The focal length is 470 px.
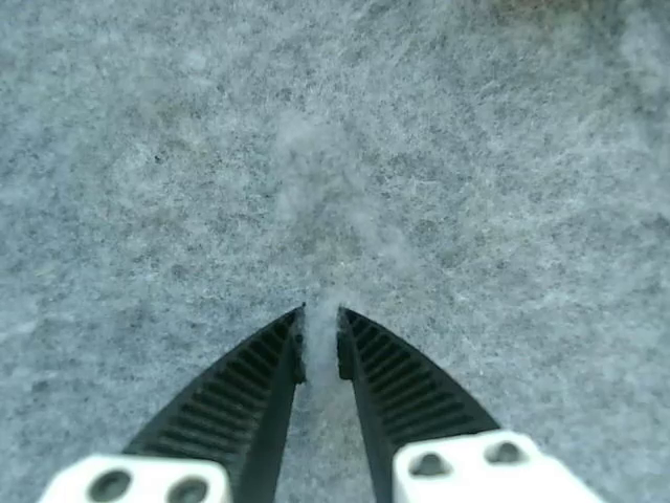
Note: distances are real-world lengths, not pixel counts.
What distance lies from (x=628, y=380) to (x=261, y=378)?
99 mm

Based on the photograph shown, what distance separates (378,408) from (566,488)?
3.4 cm

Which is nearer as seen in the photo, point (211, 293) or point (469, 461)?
point (469, 461)

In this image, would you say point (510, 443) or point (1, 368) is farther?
point (1, 368)

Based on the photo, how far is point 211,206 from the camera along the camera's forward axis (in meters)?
0.14

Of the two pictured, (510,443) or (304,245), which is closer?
(510,443)

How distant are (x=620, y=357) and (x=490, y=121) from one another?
0.243ft

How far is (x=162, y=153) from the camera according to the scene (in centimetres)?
14.3

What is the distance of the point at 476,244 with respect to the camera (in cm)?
13.3

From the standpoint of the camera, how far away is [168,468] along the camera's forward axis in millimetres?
71

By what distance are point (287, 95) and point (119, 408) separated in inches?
4.13

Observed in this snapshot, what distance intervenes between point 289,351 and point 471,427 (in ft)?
0.15

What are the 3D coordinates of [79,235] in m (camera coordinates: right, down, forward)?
(-0.078, -0.005, 0.145)

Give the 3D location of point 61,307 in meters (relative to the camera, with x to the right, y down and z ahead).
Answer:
(-0.083, 0.017, 0.144)

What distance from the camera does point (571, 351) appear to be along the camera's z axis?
130 mm

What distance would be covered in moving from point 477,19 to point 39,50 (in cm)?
13.5

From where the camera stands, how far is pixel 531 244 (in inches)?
5.21

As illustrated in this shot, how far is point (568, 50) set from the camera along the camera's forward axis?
0.442ft

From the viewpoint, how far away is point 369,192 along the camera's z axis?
0.14 metres

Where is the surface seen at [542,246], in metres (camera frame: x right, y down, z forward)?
(0.058, -0.001, 0.132)

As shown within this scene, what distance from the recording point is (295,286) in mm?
137
